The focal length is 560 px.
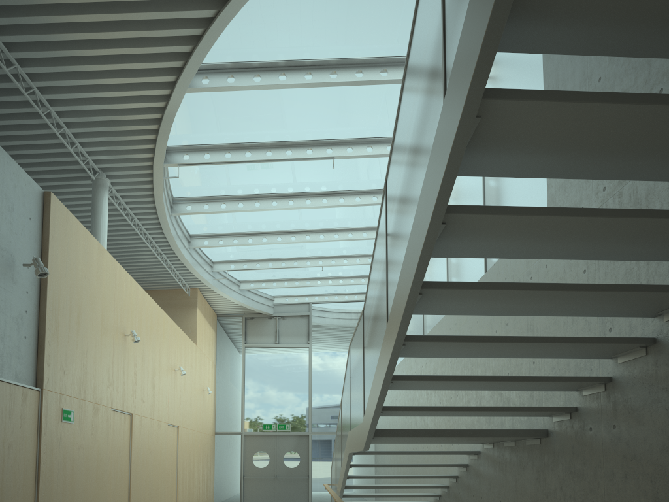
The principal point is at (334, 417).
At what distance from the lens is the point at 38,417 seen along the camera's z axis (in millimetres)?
5555

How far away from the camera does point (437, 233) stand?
2270 mm

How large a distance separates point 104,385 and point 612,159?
6.63 m

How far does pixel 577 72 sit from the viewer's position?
421 centimetres

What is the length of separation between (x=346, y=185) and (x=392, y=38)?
11.6 feet

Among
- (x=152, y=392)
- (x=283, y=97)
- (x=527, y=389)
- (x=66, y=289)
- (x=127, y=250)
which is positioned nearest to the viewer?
(x=527, y=389)

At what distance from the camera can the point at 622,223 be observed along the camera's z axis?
2.34 meters

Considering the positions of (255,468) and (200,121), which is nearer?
(200,121)

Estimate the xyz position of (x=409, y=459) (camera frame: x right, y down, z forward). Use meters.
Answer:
(1.49, 0.83, 10.93)

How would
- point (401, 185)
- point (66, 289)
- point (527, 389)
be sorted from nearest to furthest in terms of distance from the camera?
point (401, 185) < point (527, 389) < point (66, 289)

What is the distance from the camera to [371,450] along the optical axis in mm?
16482

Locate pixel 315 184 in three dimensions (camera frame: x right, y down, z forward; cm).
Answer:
(-33, -400, 952)

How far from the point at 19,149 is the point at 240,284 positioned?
8064 millimetres

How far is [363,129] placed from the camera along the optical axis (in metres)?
7.94

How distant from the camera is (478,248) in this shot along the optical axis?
262 centimetres

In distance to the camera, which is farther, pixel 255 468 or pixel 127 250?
pixel 255 468

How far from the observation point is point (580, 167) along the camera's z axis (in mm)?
2194

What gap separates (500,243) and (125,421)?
6.95 metres

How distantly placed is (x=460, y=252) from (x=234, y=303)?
523 inches

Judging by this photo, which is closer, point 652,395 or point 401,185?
point 401,185

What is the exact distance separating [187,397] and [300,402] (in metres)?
4.68

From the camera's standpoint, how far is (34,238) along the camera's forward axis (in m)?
5.57

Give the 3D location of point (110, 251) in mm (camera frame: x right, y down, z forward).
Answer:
(-4310, -3194, 10691)
